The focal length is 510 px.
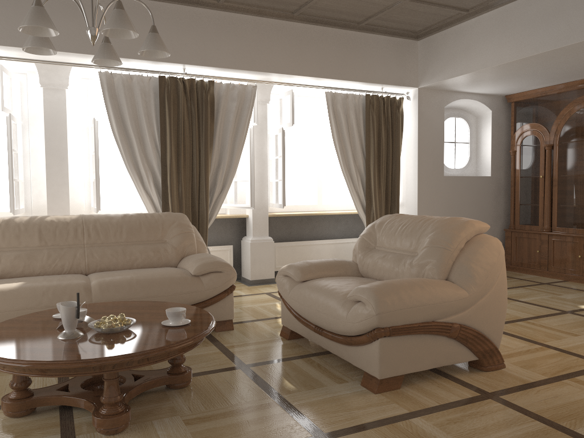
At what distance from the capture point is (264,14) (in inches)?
201

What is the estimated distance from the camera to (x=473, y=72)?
5.29 metres

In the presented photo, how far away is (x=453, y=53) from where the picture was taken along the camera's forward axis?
18.2 feet

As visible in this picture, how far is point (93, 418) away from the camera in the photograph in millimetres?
2248

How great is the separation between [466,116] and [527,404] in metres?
4.94

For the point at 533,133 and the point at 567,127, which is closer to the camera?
the point at 567,127

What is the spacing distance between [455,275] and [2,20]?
13.4 ft

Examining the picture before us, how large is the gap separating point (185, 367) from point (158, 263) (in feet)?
4.94

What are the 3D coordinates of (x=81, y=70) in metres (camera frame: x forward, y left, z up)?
(5.06, 2.11, 1.49)

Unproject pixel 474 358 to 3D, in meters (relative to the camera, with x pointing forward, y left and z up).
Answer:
(2.95, -1.07, -0.81)

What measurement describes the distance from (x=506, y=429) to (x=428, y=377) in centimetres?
66

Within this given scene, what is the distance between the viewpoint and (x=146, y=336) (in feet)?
7.90

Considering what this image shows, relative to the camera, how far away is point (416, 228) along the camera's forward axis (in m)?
3.35

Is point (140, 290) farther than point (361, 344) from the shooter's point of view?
Yes

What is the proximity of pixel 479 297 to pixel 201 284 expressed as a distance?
196cm

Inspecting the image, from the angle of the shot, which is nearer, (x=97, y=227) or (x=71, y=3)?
(x=97, y=227)

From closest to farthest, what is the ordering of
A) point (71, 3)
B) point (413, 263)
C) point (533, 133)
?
point (413, 263)
point (71, 3)
point (533, 133)

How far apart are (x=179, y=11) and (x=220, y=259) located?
8.19ft

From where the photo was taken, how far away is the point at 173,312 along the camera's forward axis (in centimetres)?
258

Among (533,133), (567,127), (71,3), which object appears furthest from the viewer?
(533,133)

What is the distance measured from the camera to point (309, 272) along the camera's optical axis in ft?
11.6

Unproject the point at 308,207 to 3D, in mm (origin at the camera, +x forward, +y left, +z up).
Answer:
(6651, -221, 154)

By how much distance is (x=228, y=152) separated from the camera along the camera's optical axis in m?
5.25
